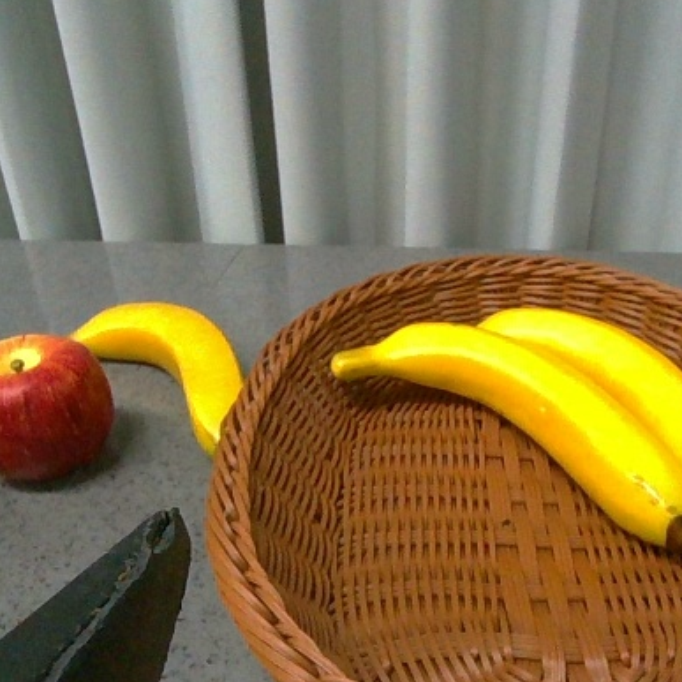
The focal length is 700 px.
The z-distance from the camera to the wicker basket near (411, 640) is 26 cm.
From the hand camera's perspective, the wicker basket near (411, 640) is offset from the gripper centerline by 15 cm down.
